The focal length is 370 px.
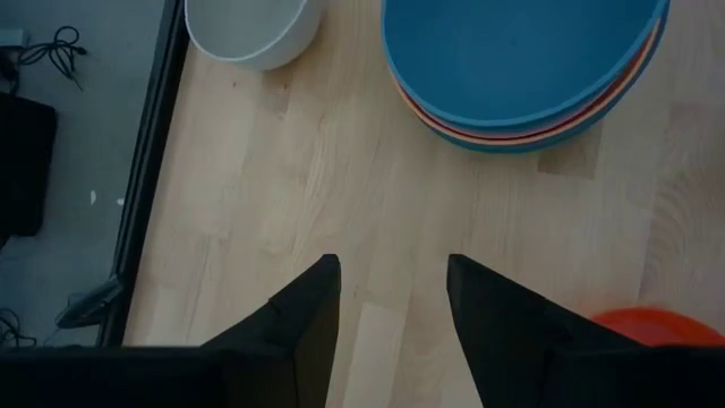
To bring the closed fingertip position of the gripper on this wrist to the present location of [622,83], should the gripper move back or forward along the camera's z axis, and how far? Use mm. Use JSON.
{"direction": "forward", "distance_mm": 103}

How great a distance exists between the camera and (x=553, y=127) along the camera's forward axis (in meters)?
0.224

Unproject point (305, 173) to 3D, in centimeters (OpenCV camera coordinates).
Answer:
(-6.4, -3.6, 39.0)

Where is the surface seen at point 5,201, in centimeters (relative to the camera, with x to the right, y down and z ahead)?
(-153.1, -2.7, 154.4)

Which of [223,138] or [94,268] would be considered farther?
[94,268]

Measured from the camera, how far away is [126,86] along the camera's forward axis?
158.4 centimetres

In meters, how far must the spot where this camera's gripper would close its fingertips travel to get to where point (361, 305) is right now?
0.257

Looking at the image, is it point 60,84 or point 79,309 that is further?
point 60,84

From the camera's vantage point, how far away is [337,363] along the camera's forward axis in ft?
1.173

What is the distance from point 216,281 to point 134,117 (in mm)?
1470

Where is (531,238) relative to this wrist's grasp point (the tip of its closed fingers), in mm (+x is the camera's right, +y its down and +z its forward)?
(131, 7, 200)

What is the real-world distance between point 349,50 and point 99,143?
1.682 metres

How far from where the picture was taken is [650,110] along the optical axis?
289 millimetres

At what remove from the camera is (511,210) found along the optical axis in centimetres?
31.7

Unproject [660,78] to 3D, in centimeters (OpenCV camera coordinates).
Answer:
(23.5, -10.2, 28.8)

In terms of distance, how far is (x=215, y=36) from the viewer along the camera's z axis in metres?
0.387

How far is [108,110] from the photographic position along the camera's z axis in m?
1.606

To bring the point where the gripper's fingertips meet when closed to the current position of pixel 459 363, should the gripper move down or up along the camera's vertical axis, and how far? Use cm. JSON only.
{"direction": "down", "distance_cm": 11.7}

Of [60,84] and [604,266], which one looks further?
[60,84]

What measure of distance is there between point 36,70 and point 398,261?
7.662ft

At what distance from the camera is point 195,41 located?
0.365m

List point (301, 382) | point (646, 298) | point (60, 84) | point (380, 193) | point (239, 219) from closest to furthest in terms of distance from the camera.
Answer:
1. point (301, 382)
2. point (646, 298)
3. point (380, 193)
4. point (239, 219)
5. point (60, 84)

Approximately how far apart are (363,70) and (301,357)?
1.176 ft

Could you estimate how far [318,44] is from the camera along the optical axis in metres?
0.401

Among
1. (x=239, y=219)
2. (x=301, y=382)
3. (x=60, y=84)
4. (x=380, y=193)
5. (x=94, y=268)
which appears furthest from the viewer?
(x=60, y=84)

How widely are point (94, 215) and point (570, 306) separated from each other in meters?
1.838

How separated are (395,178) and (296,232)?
12.0cm
